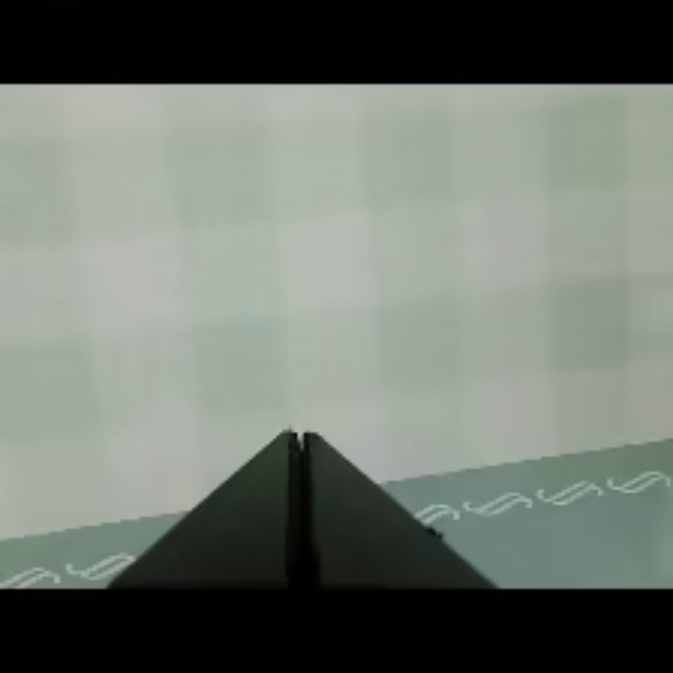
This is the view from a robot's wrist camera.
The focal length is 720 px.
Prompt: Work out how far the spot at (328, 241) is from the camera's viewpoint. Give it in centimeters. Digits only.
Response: 30.1

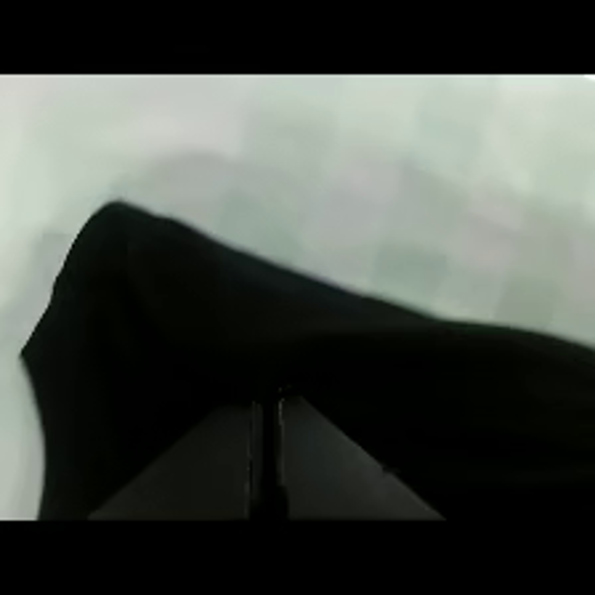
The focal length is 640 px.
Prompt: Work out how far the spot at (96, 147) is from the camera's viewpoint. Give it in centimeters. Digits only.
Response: 23.4

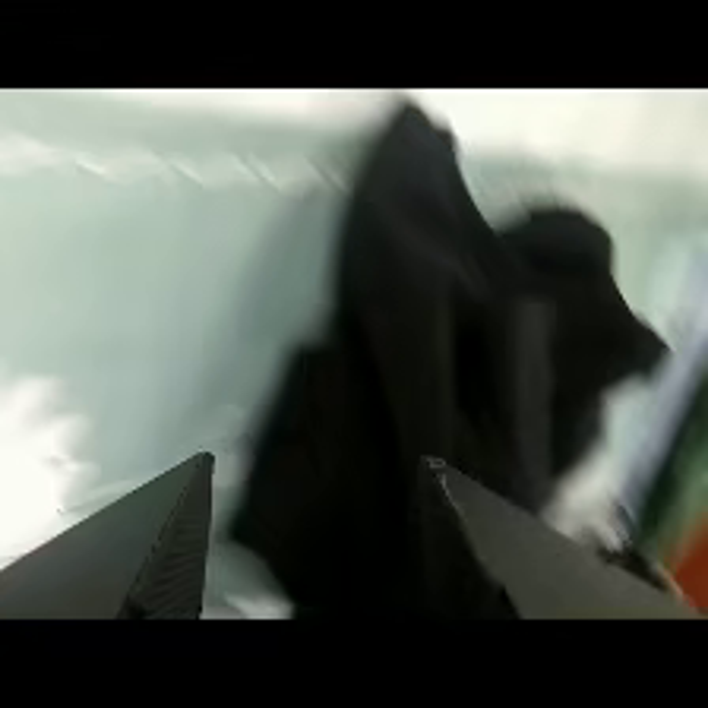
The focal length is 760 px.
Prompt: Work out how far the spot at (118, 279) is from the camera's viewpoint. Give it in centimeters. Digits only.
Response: 24.2

